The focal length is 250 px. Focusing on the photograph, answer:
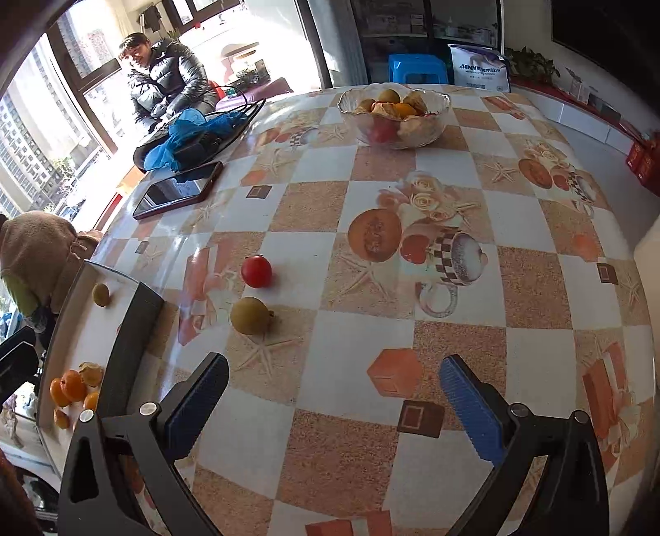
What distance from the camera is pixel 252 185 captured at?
0.838 ft

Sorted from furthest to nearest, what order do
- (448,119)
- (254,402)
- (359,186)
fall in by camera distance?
(448,119)
(359,186)
(254,402)

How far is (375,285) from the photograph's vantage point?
0.170 m

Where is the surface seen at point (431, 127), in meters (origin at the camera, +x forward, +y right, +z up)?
(0.199, 0.095, 0.149)

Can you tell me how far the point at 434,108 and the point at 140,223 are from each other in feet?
1.405

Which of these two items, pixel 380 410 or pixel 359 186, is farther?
pixel 359 186

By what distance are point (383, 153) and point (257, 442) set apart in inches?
10.97

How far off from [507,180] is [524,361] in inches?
6.85

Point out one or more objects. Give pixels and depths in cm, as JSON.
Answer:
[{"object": "round yellow-green fruit", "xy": [250, 316], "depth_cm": 15.6}]

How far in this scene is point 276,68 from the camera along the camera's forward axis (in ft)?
2.896

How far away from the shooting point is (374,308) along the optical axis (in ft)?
0.532

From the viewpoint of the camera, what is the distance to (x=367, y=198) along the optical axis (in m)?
0.211

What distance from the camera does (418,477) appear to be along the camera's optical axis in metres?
0.106

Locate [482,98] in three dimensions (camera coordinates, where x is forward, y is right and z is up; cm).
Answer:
(28.6, 24.9, 30.6)

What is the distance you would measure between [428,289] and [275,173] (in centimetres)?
20.3

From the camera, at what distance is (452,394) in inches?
3.67

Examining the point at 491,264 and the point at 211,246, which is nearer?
the point at 491,264

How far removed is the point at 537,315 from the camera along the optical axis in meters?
0.132
